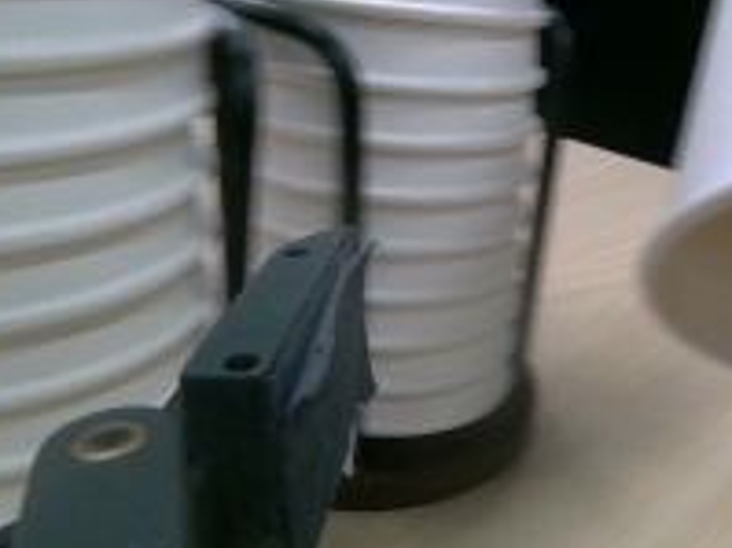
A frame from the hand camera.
The camera is separated from the spot at [450, 229] by 8.1 in.
The range from the camera to the spot at [303, 465] is 3.2 in.
The distance from the camera to the spot at [101, 354] is 6.2 in.
As far as I can tell, the spot at [57, 49] is 5.2 in from the camera.
